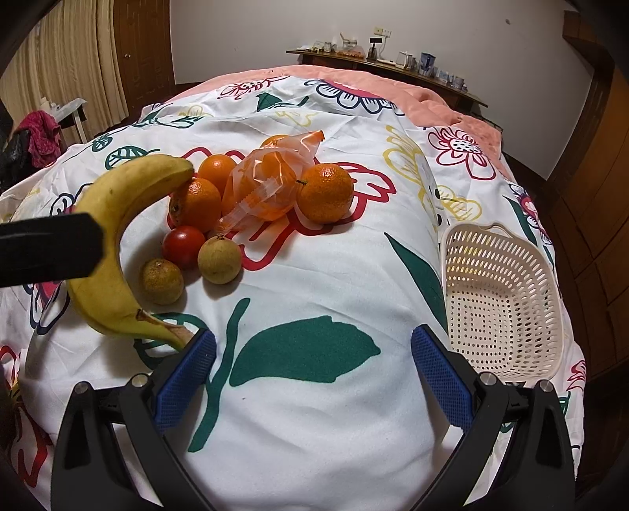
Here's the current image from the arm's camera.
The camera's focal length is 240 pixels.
how far away is the spot at (312, 388) from the camera in this shot
Answer in cm. Answer in JSON.
Answer:
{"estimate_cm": 8.5}
For this image, is the camera closer to the spot at (434, 155) or not, when compared with the spot at (442, 114)? Answer in JSON.
Answer:
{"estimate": true}
Is the spot at (232, 100) in excess of 68 cm from the lens? Answer in JSON.
Answer:
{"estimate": false}
